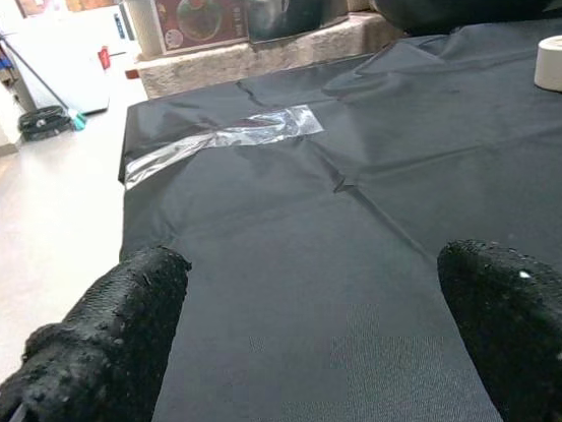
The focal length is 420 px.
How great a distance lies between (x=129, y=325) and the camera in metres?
0.068

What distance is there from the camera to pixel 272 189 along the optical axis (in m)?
0.275

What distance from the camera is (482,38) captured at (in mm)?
535

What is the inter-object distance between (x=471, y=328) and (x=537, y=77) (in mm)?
363

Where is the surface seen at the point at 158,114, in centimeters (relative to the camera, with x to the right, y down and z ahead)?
(-14.4, -11.3, 49.3)

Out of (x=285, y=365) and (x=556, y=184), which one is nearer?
(x=285, y=365)

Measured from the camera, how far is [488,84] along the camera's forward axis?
385 mm

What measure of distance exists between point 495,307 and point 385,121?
0.289 metres

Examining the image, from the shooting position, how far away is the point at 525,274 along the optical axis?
7.2cm

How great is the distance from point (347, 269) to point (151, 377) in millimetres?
132

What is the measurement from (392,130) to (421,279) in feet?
0.573

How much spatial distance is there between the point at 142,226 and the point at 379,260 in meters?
0.149

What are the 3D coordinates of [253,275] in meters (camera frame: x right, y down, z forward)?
(-0.013, 0.032, 0.203)

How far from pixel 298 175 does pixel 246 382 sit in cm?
16.3

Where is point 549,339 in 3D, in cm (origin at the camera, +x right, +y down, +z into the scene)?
(4.1, 1.9, 6.2)

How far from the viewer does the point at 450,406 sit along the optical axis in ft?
0.431

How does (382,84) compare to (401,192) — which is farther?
(382,84)

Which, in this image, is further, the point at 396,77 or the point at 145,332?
the point at 396,77

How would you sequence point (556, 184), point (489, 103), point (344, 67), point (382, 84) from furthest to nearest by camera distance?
point (344, 67)
point (382, 84)
point (489, 103)
point (556, 184)

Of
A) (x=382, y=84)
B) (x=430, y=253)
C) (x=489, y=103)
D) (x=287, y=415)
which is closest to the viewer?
(x=287, y=415)

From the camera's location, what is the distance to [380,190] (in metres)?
0.252

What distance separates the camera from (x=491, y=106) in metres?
0.340

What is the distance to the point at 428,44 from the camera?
0.555 metres
